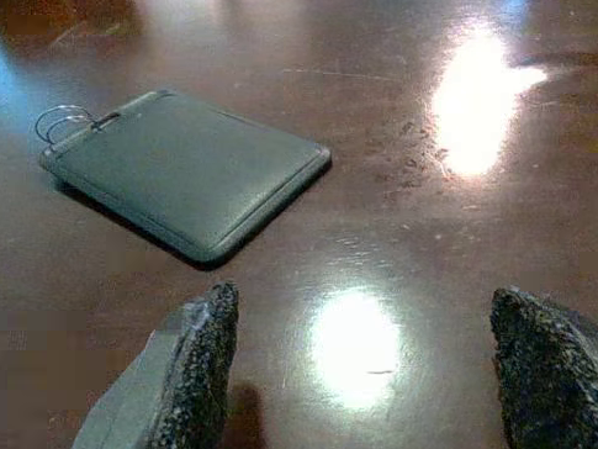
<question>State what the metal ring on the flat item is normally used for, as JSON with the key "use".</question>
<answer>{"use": "holding keys or attaching the item to something"}</answer>
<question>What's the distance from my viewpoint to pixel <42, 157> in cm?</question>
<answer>19.6 cm</answer>
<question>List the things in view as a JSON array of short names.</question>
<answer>["flat dark pouch", "metal ring", "shiny brown table", "gripper fingers"]</answer>
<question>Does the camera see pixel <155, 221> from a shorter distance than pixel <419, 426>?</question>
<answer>nope</answer>
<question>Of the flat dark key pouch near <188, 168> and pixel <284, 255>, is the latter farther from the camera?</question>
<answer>nope</answer>
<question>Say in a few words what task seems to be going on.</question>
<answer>Reaching to pick up an item from a table</answer>
